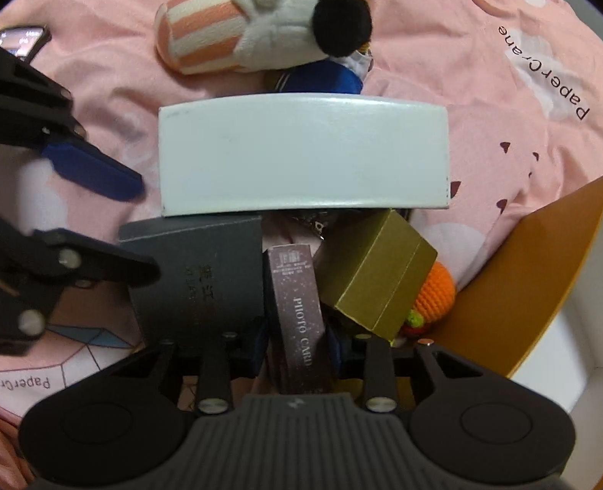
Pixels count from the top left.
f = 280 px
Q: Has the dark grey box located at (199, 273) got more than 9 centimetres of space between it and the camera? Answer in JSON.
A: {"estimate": true}
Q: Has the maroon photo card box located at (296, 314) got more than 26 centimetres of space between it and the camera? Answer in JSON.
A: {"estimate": false}
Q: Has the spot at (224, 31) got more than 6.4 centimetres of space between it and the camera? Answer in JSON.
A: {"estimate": true}
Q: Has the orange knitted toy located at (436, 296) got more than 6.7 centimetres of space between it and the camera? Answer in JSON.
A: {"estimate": true}
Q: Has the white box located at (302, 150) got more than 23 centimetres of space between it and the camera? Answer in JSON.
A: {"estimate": false}
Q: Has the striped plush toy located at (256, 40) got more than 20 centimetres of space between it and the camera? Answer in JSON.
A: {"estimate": false}
